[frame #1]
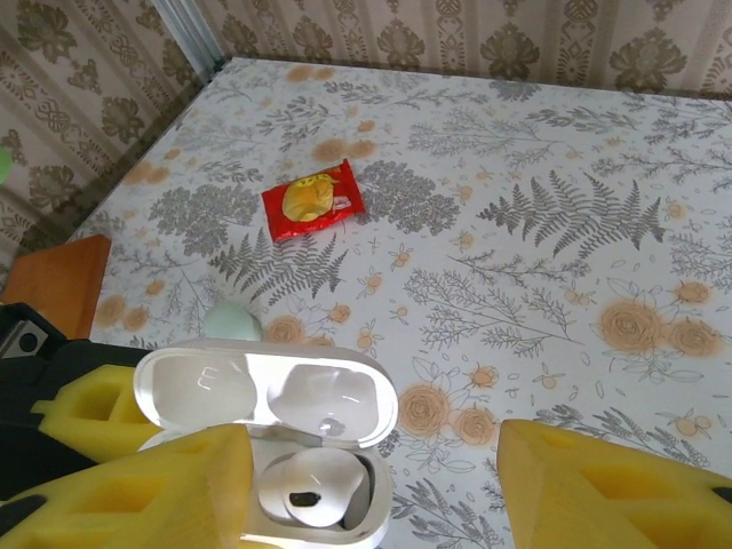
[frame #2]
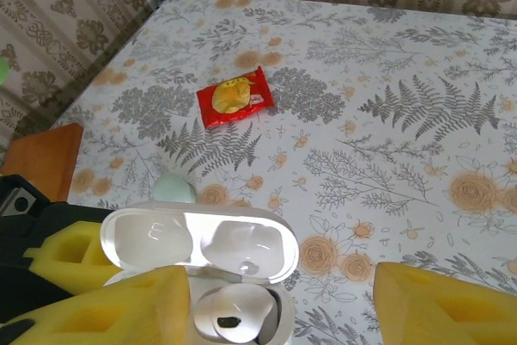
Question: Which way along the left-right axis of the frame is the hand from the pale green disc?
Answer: right

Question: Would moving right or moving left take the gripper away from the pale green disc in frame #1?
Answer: right

